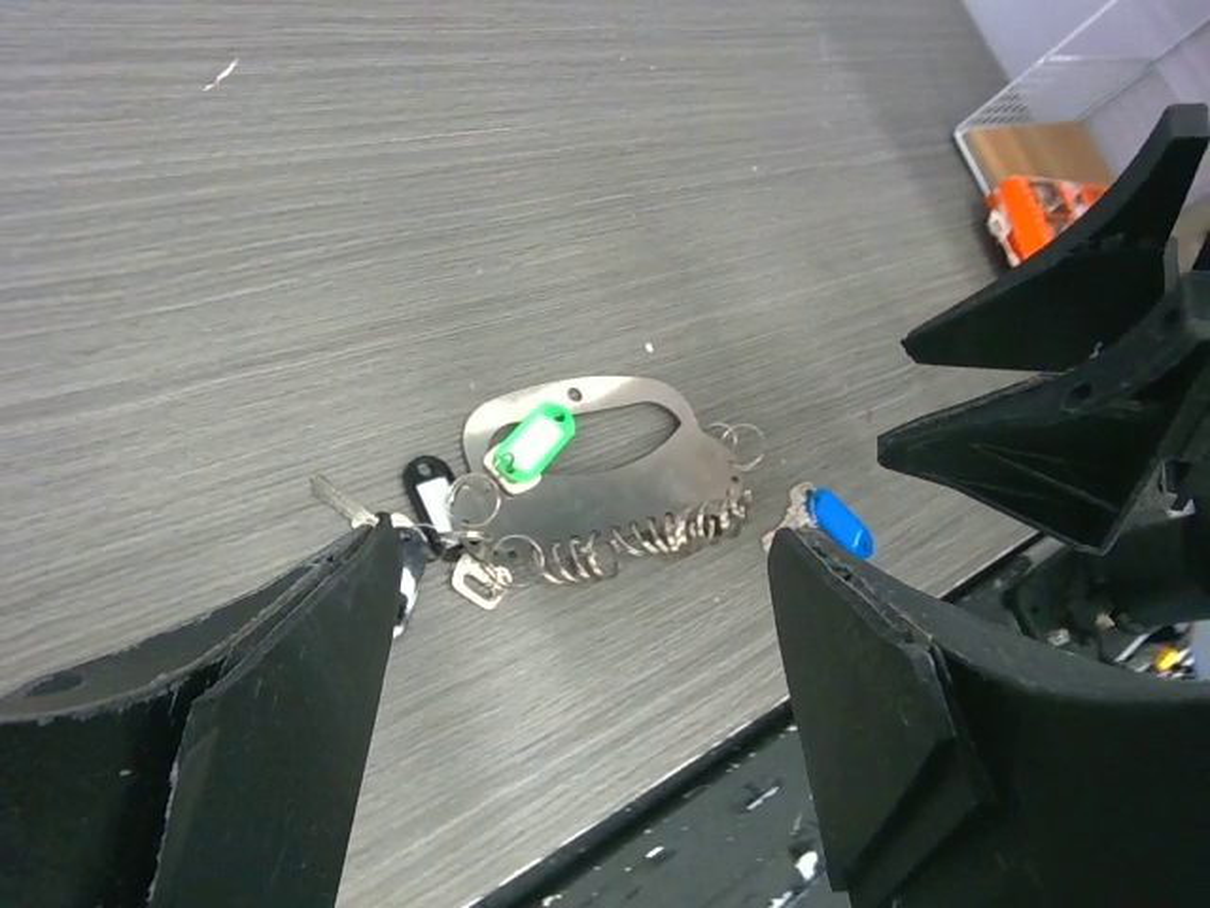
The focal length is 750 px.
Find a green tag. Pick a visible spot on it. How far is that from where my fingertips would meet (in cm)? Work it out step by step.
Where the fingertips would meet: at (589, 549), depth ≈ 14.9 cm
Green tag: at (543, 434), depth ≈ 34.1 cm
Forward = object depth − fingertip depth = 34.1 − 14.9 = 19.2 cm
Right of the fingertips ≈ -2.6 cm
Down from the fingertips ≈ -2.9 cm
Straight-line distance = √(forward² + right² + down²) = √(19.2² + (-2.6)² + (-2.9)²) = 19.6 cm
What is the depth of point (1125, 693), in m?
0.062
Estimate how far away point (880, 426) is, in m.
0.450
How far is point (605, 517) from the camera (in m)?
0.346
